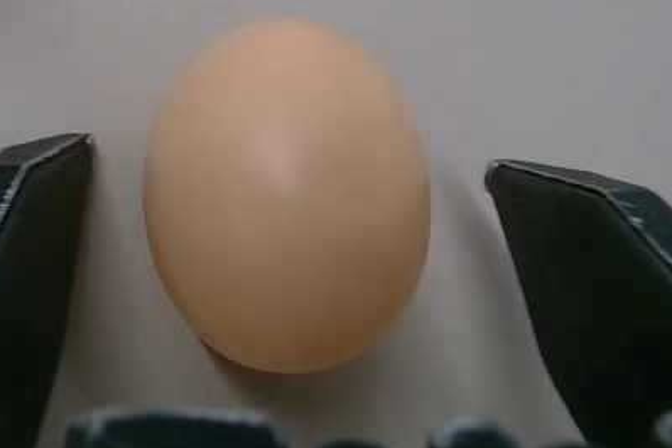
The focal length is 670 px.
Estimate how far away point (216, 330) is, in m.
0.082
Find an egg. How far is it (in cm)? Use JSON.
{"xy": [286, 185], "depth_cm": 7.9}
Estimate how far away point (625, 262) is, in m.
0.069
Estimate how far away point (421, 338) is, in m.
0.102
